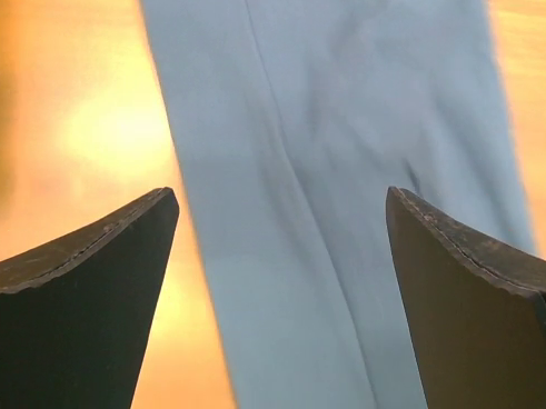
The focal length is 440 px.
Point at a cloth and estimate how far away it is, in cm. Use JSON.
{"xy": [315, 13], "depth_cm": 34.1}
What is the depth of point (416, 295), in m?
0.115
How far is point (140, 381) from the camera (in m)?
0.333
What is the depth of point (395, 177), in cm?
35.3
